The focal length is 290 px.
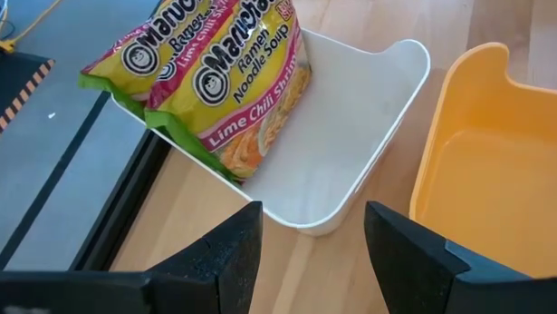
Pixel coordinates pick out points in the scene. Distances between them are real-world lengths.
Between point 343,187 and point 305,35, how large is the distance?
0.405 ft

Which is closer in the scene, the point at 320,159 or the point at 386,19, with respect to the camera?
the point at 320,159

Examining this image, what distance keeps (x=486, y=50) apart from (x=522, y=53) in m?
0.121

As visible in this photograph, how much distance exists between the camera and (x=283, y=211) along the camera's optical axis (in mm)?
229

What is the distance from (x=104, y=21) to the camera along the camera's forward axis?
6.162 feet

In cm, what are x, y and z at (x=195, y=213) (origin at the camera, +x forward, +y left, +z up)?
(25.0, 7.1, -4.8)

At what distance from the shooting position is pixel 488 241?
188 millimetres

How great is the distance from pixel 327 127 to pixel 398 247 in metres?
0.181

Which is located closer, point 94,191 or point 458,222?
point 458,222

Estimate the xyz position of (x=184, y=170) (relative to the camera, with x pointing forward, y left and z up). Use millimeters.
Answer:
(272, 87, -12)

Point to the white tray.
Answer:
(355, 131)

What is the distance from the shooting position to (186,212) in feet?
0.829

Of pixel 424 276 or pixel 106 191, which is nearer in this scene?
pixel 424 276

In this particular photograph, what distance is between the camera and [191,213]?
0.824 feet

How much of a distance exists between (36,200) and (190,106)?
1.643m

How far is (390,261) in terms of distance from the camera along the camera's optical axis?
0.083 meters

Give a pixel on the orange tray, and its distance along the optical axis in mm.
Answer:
(482, 176), 206 mm

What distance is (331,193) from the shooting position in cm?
22.6

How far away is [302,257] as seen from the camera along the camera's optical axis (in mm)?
216
